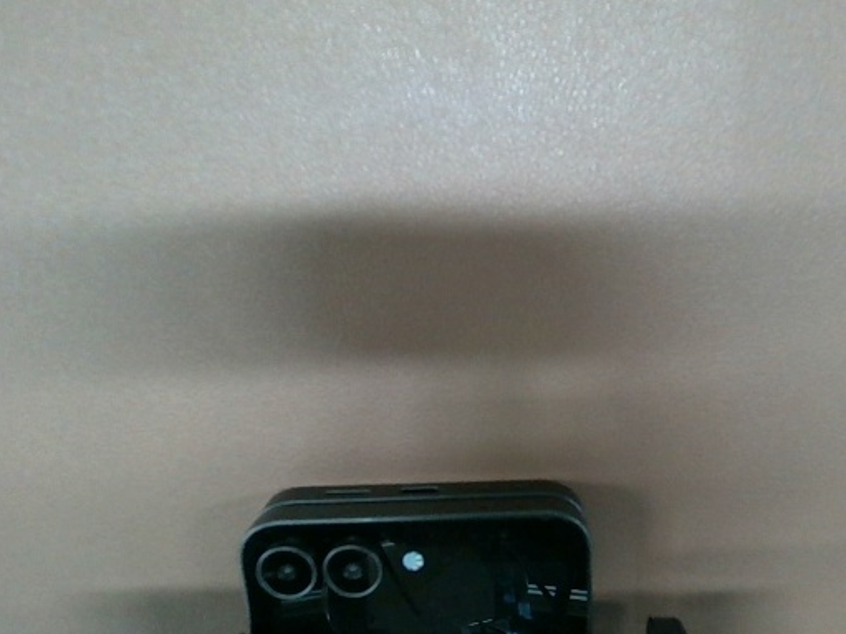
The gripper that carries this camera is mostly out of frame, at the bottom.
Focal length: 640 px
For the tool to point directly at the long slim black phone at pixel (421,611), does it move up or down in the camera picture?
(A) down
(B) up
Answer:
(B)
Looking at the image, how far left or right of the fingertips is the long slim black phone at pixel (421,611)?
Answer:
left by 0.6 centimeters
